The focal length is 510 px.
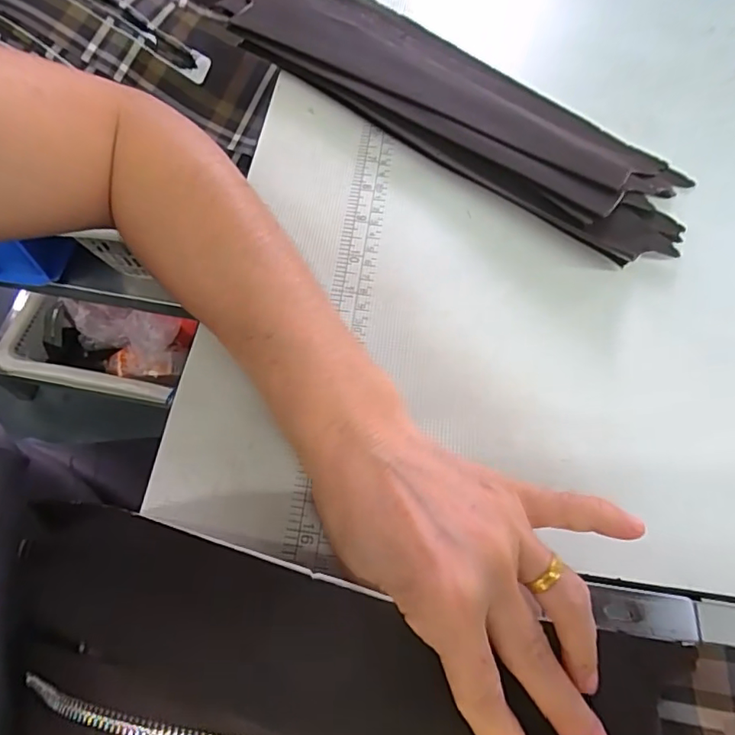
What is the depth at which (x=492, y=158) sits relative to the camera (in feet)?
0.99

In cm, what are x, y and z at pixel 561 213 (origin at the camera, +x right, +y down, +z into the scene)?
(11.1, -8.9, 29.4)

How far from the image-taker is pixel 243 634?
0.640 feet

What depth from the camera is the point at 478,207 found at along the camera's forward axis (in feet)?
1.00

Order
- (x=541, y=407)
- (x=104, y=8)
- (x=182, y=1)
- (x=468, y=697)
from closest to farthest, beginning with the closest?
(x=468, y=697) < (x=541, y=407) < (x=104, y=8) < (x=182, y=1)

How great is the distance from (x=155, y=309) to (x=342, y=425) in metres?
0.44

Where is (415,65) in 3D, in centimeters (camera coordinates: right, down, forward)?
(3.3, -20.8, 34.5)

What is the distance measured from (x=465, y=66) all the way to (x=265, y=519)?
33.2 centimetres

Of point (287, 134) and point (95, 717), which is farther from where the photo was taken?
point (287, 134)

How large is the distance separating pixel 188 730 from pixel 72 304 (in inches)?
31.84

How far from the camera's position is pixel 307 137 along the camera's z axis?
0.34m

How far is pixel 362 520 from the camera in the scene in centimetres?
19.3

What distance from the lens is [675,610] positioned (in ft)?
0.74

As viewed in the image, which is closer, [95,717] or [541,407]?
[95,717]

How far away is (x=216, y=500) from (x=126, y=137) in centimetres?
17.7

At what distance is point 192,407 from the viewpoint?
0.830ft

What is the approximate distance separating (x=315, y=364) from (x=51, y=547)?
0.15 meters

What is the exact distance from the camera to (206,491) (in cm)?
23.6

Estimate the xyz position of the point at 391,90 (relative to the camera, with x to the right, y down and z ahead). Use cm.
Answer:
(1.5, -18.0, 32.6)

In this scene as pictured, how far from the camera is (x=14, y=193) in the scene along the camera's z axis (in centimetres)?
21.7

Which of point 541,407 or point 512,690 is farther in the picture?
point 541,407

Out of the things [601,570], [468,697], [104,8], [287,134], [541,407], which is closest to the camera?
[468,697]

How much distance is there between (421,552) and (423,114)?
26.3cm
